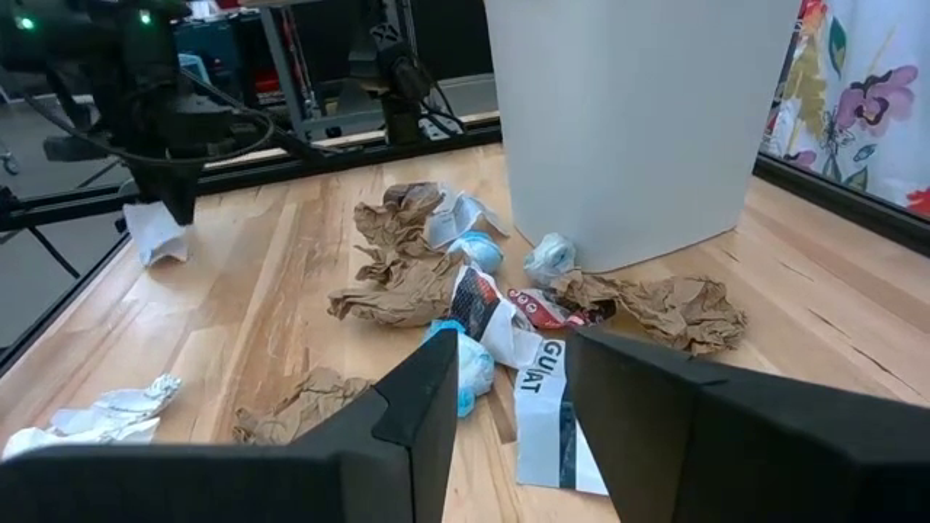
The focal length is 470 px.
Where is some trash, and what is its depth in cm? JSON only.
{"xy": [324, 392], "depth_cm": 31.4}
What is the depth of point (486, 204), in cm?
54.0
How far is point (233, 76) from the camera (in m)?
2.24
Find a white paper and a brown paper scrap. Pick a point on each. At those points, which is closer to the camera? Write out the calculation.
White paper: at (156, 233), depth ≈ 50.9 cm
Brown paper scrap: at (679, 305), depth ≈ 31.5 cm
Comparison: 31.5 < 50.9
Closer to the camera: brown paper scrap
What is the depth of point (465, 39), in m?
3.85
